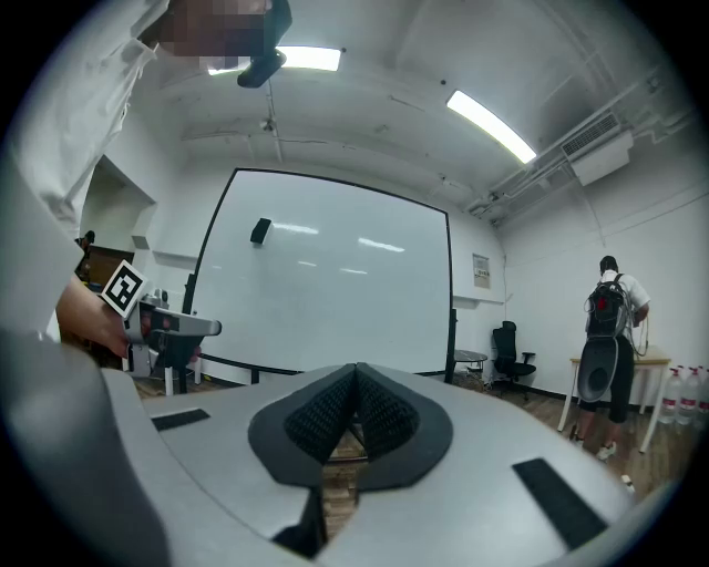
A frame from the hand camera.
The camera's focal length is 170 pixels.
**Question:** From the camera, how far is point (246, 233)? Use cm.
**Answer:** ~65.8 cm

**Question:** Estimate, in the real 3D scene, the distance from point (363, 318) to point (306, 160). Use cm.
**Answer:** ~262.4 cm

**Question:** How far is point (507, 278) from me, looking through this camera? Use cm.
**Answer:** ~265.0 cm

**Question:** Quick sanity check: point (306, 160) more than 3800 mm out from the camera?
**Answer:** no

